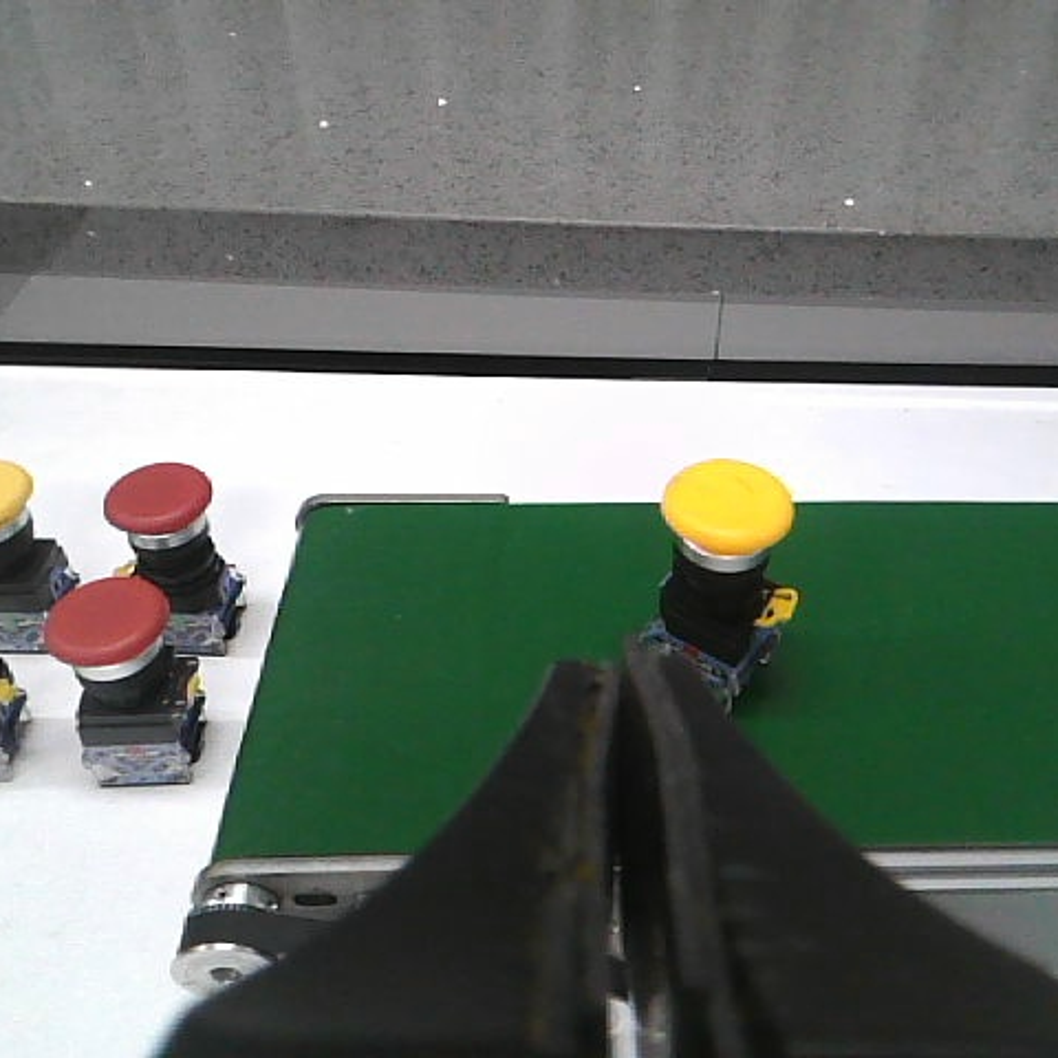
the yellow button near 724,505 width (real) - 3.7 centimetres
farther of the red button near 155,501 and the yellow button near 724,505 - the red button
